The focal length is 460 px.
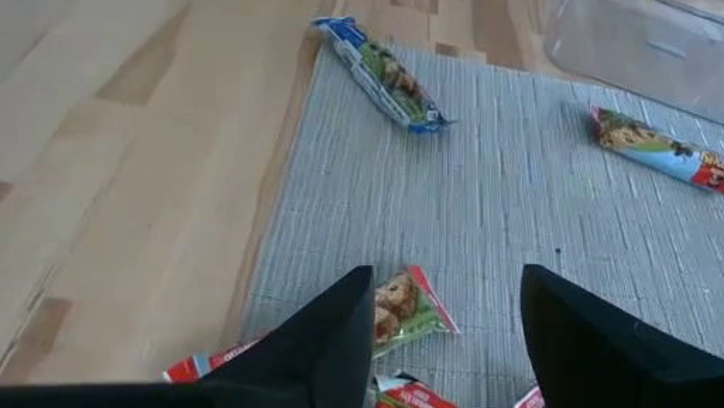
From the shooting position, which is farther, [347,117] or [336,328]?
[347,117]

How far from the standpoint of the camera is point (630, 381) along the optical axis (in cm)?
5.8

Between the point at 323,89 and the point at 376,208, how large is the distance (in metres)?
0.105

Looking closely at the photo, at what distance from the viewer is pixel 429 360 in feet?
0.745

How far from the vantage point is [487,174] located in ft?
0.990

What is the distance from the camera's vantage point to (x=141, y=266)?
23.9 cm

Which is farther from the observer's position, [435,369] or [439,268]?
[439,268]

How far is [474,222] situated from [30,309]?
0.232 metres

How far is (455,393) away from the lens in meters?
0.219

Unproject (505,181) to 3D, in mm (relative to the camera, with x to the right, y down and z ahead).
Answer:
(97, -15, 301)

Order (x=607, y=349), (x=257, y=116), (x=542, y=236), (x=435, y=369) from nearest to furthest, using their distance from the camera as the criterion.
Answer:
(x=607, y=349) → (x=435, y=369) → (x=542, y=236) → (x=257, y=116)

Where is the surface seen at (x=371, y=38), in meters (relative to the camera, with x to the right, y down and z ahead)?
(0.008, -0.122, 0.337)

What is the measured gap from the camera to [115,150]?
27.7 cm

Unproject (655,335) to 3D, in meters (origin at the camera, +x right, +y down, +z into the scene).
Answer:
(0.045, 0.020, 0.065)

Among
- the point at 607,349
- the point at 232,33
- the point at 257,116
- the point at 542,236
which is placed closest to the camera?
the point at 607,349

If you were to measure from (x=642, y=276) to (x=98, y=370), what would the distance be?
298 millimetres

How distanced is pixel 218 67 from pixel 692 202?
0.353 metres

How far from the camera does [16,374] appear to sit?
20.6 centimetres

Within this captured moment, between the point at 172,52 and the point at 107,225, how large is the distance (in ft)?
0.461

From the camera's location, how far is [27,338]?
0.214 m

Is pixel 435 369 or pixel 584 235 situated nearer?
pixel 435 369

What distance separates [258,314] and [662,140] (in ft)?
0.993

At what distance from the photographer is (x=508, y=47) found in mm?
388
